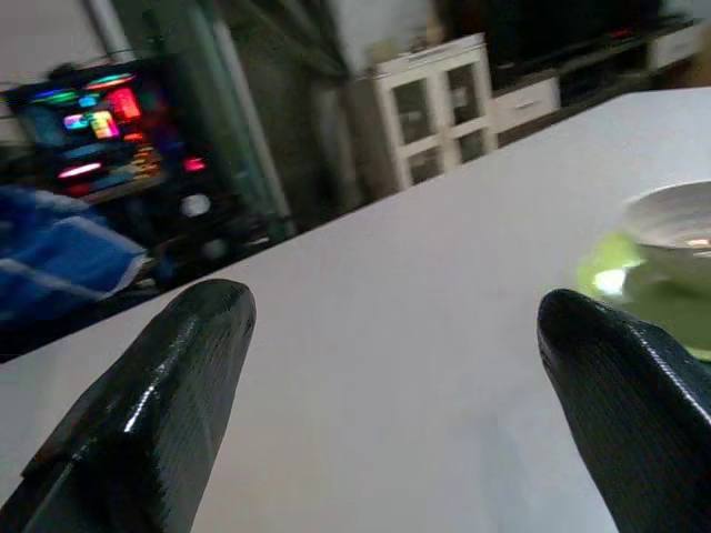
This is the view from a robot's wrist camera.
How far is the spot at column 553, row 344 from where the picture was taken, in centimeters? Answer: Along the camera's viewing axis, the spot at column 553, row 344 is 9.4 centimeters out.
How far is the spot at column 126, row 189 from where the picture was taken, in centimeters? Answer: Along the camera's viewing axis, the spot at column 126, row 189 is 93.0 centimeters out.
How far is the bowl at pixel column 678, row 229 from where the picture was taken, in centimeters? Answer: Along the camera's viewing axis, the bowl at pixel column 678, row 229 is 40.6 centimeters out.
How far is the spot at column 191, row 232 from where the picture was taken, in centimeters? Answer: Along the camera's viewing axis, the spot at column 191, row 232 is 95.9 centimeters out.
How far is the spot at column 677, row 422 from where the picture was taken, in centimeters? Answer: Along the camera's viewing axis, the spot at column 677, row 422 is 6.1 centimeters out.
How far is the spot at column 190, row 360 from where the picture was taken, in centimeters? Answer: Along the camera's viewing axis, the spot at column 190, row 360 is 7.0 centimeters out.
